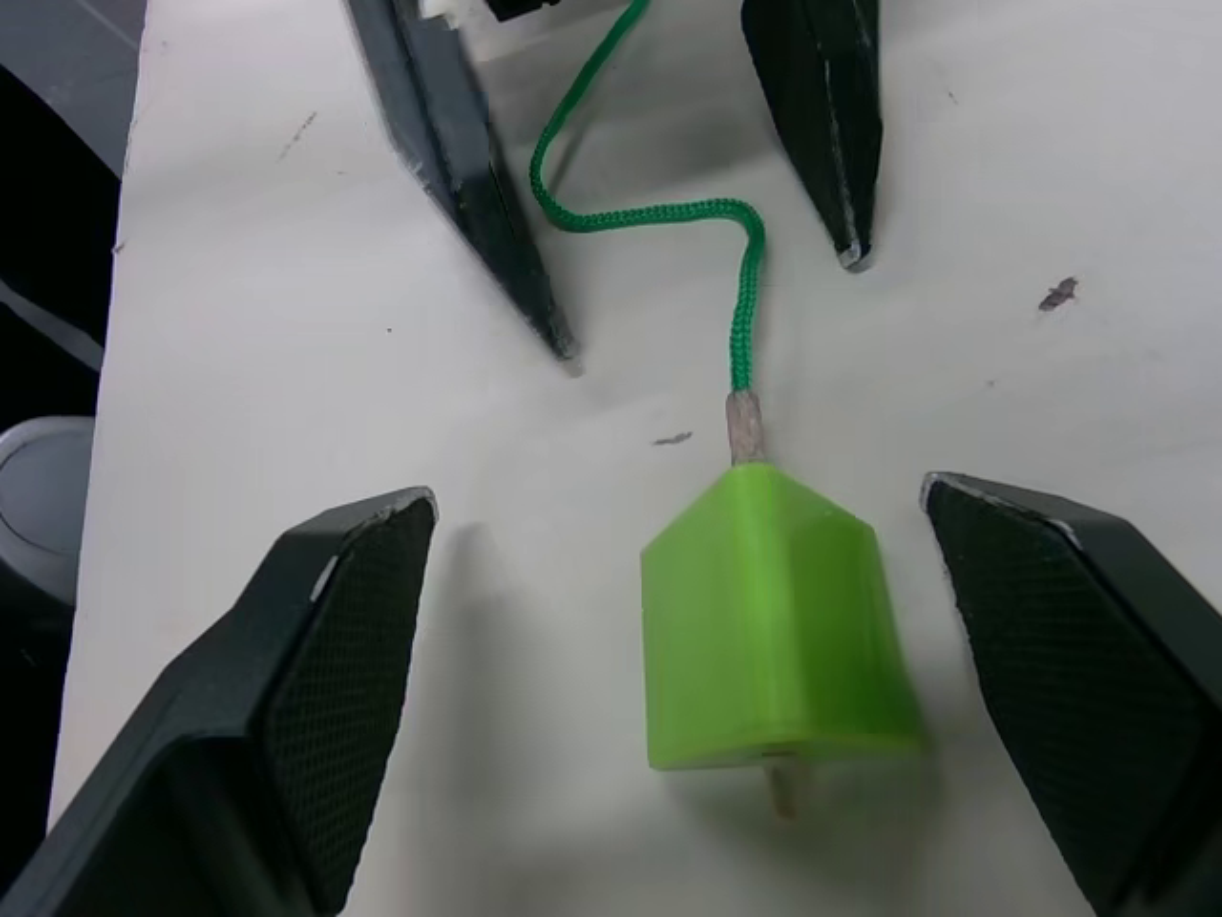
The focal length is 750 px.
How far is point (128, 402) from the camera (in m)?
0.138
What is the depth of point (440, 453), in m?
0.118
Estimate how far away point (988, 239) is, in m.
0.114
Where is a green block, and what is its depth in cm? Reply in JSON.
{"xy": [774, 658], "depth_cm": 7.2}
